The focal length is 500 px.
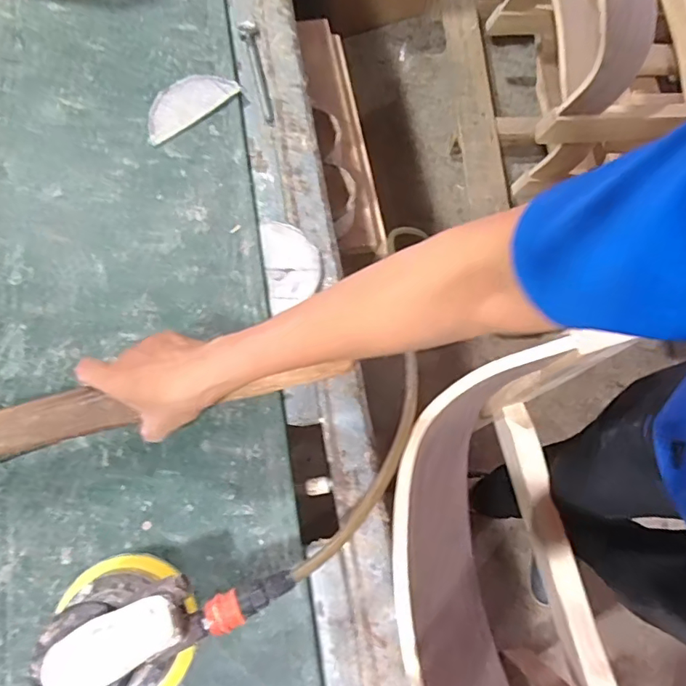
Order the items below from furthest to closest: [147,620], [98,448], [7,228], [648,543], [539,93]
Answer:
[539,93]
[648,543]
[7,228]
[98,448]
[147,620]

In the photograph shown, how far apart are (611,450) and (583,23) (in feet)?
3.692

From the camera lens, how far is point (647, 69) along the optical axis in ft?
3.841

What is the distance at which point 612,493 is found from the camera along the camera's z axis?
58.8 cm

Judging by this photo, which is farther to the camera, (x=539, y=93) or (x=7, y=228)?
(x=539, y=93)

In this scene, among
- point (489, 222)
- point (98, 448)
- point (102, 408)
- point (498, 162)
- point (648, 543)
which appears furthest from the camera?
point (498, 162)

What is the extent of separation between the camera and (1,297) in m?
0.502

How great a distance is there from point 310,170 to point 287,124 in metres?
0.063

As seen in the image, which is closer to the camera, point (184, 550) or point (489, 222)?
point (489, 222)

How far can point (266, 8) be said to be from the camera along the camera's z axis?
2.015ft

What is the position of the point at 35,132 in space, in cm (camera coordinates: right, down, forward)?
(-33.8, -23.1, 55.3)

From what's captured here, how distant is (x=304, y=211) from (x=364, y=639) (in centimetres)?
41.7

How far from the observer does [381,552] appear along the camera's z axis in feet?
1.470

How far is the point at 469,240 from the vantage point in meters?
0.299

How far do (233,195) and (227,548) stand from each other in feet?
1.162

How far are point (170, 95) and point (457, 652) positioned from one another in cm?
65.4

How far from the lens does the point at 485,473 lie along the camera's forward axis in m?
1.103

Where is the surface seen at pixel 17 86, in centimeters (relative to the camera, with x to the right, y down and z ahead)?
(-36.8, -29.0, 56.8)

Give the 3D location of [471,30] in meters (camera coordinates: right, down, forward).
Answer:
(0.330, -0.804, 1.294)

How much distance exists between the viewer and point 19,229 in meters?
0.522

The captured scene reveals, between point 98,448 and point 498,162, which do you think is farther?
point 498,162

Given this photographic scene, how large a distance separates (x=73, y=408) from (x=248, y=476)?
15.8 cm

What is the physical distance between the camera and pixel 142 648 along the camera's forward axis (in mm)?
343
